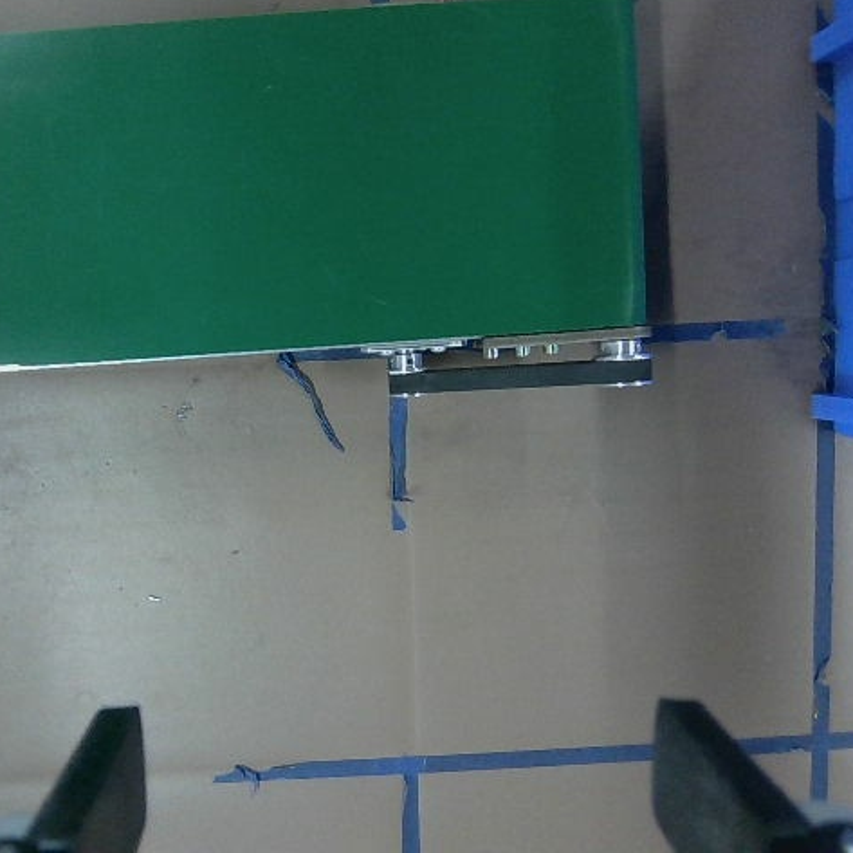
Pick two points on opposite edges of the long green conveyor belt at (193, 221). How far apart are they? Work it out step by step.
True size ≈ 14.7 cm
Opposite edges: (180, 24), (202, 353)
Size in pixels = √((202 − 180)² + (353 − 24)²) = 330 px
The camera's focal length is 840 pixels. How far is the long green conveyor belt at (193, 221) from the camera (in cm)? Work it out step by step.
Distance = focal length × true size ÷ size in pixels = 840 × 14.7 ÷ 330 = 37.4 cm
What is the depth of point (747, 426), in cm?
46.6
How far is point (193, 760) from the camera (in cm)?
48.2
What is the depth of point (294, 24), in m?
0.375
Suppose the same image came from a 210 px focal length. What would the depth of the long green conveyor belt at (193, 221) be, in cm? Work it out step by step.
Distance = focal length × true size ÷ size in pixels = 210 × 14.7 ÷ 330 = 9.4 cm
